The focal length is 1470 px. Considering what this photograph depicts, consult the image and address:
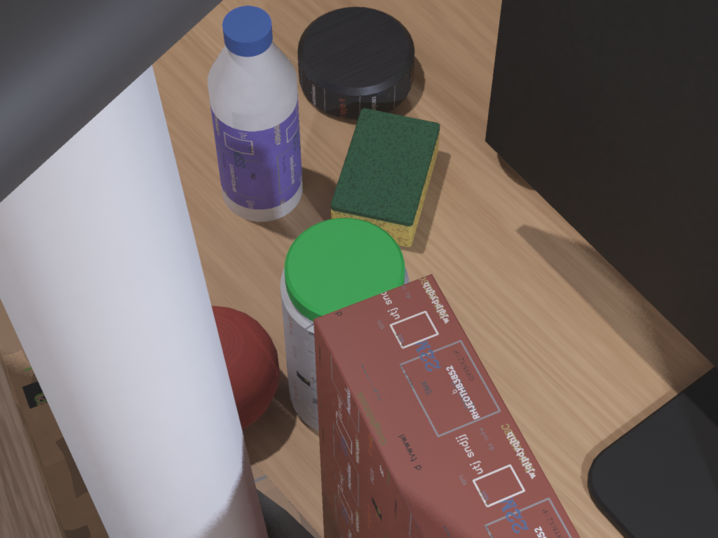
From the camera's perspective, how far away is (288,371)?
0.906 meters

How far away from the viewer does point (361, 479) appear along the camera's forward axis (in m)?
0.668

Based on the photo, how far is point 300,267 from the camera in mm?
823

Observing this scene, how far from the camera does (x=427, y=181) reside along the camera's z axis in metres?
1.020

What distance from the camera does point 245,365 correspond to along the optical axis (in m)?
0.882

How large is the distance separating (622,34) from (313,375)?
0.884 feet

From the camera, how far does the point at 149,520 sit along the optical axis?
0.608 m

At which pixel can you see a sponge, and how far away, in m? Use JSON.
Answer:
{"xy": [387, 172], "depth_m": 1.004}

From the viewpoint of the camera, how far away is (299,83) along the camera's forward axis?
42.83 inches

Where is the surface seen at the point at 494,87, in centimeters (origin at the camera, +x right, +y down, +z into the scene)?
(8.3, -11.1, 90.2)

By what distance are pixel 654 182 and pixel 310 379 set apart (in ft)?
0.759

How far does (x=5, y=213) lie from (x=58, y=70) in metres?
0.078

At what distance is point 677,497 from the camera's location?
2.951ft

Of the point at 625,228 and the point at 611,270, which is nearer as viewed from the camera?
the point at 625,228

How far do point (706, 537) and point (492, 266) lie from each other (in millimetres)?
233

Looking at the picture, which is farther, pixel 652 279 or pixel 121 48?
pixel 652 279

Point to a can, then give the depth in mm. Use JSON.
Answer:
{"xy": [355, 61], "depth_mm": 1054}

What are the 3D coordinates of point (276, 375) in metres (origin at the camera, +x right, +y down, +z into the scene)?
(-0.051, 0.066, 0.906)
